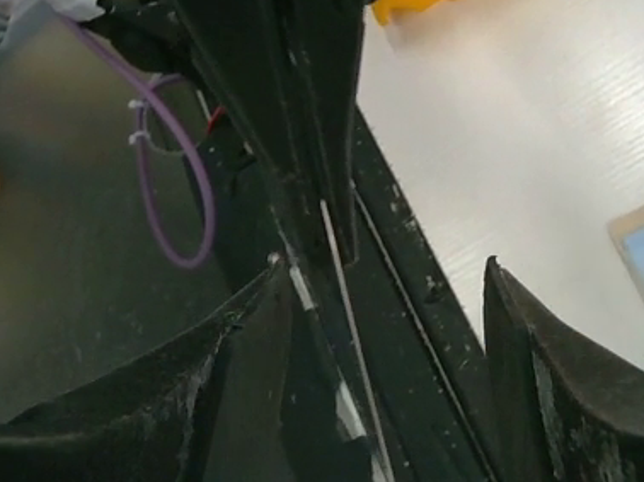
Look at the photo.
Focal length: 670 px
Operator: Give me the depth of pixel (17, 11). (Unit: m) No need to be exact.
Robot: I'd say 0.78 metres.
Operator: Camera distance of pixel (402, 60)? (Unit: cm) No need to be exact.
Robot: I'd say 50 centimetres.
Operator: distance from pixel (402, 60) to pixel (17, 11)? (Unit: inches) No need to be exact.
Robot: I get 20 inches.
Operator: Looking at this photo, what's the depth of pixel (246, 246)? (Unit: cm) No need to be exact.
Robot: It's 54 centimetres away.
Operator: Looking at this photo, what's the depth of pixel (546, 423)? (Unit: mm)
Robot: That's 75 millimetres.
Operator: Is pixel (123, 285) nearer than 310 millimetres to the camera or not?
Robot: Nope
